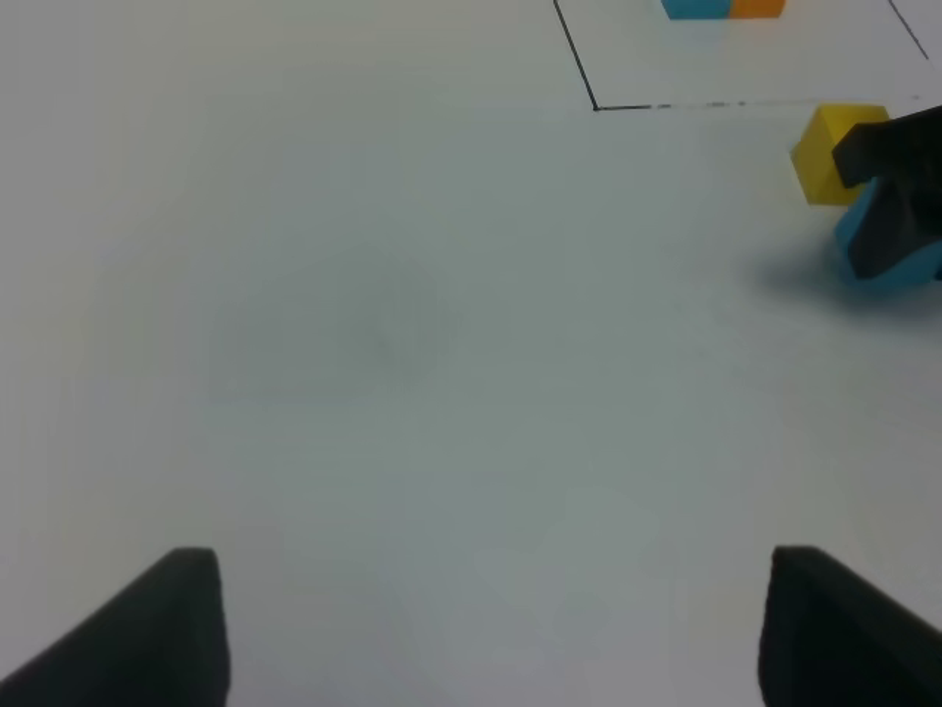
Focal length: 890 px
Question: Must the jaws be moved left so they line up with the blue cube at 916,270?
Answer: no

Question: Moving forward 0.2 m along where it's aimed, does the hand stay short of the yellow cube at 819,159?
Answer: yes

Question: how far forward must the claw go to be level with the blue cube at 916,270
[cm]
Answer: Roughly 31.6 cm.

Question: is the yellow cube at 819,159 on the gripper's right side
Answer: yes

